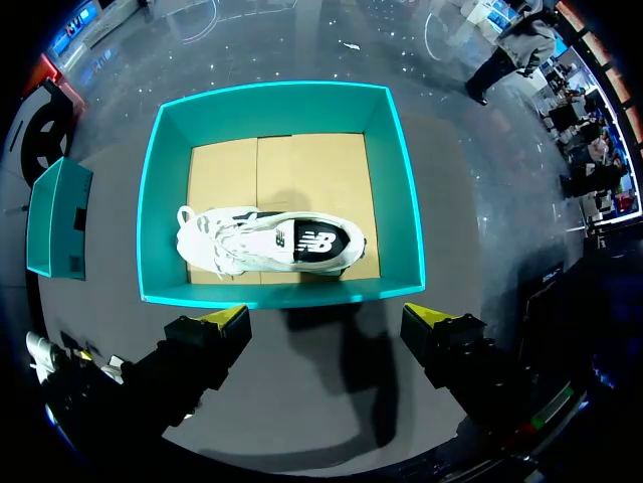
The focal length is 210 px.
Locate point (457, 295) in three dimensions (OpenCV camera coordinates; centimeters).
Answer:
(29.7, 13.9, 39.0)

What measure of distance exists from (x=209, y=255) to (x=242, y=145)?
21.9 cm

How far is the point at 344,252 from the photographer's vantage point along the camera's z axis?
0.853 feet

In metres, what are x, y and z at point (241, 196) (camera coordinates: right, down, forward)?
(-0.146, -0.064, 0.356)

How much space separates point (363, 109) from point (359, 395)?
0.55 m

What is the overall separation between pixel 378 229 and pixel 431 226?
5.15 inches

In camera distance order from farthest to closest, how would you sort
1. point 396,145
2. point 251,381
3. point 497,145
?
point 497,145 → point 251,381 → point 396,145

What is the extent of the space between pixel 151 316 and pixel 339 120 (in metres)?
0.54

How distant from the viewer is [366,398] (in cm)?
33.9

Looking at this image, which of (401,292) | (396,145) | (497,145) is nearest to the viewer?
(401,292)

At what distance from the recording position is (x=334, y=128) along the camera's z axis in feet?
1.22

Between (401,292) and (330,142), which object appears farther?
(330,142)

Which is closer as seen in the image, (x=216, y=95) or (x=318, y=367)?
(x=216, y=95)

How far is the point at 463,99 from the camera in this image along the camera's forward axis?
1.43 meters

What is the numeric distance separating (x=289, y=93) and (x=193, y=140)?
0.703 ft

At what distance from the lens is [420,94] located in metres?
1.32

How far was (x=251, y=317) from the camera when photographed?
0.34m

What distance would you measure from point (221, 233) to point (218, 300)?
9.2 centimetres

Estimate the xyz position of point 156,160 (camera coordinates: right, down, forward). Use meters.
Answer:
(-0.251, -0.108, 0.233)

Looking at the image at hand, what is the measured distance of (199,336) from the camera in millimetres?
62

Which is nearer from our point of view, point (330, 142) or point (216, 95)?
point (216, 95)

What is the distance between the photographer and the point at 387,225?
1.080 ft

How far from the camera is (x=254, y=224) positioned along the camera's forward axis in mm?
261
